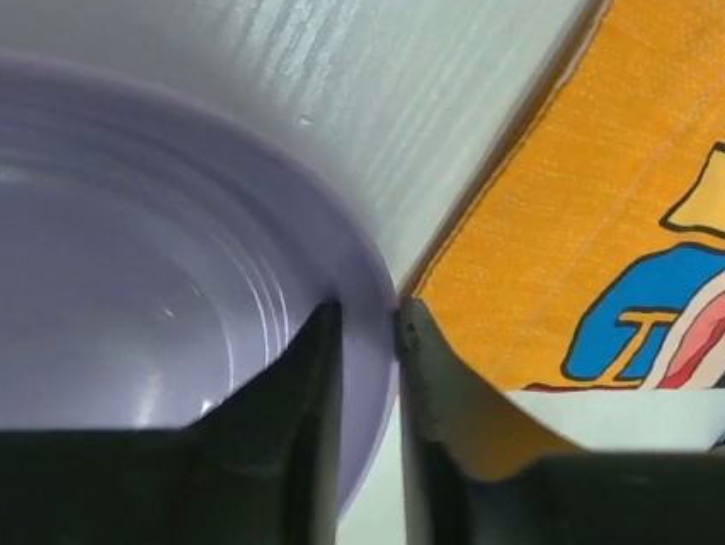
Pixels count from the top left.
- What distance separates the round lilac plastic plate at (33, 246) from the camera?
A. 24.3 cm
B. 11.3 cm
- B
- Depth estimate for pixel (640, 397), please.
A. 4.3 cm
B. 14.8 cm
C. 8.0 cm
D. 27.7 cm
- D
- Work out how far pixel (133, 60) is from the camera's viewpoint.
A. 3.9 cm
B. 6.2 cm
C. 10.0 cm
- C
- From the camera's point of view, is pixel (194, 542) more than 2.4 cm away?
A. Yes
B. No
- A
